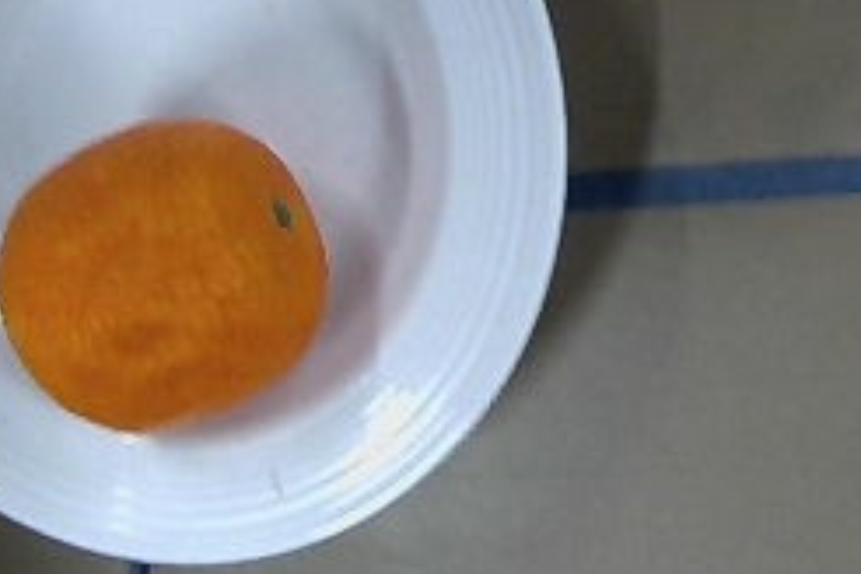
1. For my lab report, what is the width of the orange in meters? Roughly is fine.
The physical width of the orange comes out to 0.07 meters.
